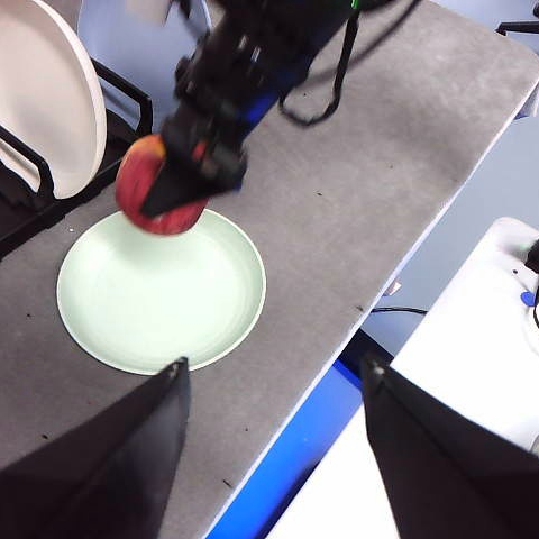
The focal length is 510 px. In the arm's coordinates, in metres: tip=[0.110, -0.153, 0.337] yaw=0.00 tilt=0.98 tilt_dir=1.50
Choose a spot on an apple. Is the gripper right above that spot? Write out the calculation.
Apple: at (145, 157)
Where the gripper would land: below the image
Error right in the image ≈ -0.081 m
Error up in the image ≈ 0.224 m
Image right, in the arm's axes = (cos(yaw), sin(yaw)) = (cos(0.00), sin(0.00)) = (1.000, 0.000)
Image up, in the arm's axes = (-sin(yaw), cos(yaw)) = (0.000, 1.000)
Move = error right × image right + error up × image up = -0.081 × (1.000, 0.000) + 0.224 × (0.000, 1.000) = (-0.081, 0.224) m
New position = tip + move = (0.110, -0.153) + (-0.081, 0.224) = (0.029, 0.071) m
Length of the move = √((-0.081)² + 0.224²) = 0.238 m
Lined up (within 0.02 m)? 0.238 ≥ 0.02, so no
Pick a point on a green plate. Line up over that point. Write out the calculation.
Green plate: at (147, 300)
Where the gripper would land: below the image
Error right in the image ≈ -0.097 m
Error up in the image ≈ 0.215 m
Image right, in the arm's axes = (cos(yaw), sin(yaw)) = (cos(0.00), sin(0.00)) = (1.000, 0.000)
Image up, in the arm's axes = (-sin(yaw), cos(yaw)) = (0.000, 1.000)
Move = error right × image right + error up × image up = -0.097 × (1.000, 0.000) + 0.215 × (0.000, 1.000) = (-0.097, 0.215) m
New position = tip + move = (0.110, -0.153) + (-0.097, 0.215) = (0.013, 0.062) m
Length of the move = √((-0.097)² + 0.215²) = 0.236 m
Already lined up (within 0.02 m)? 0.236 ≥ 0.02, so no
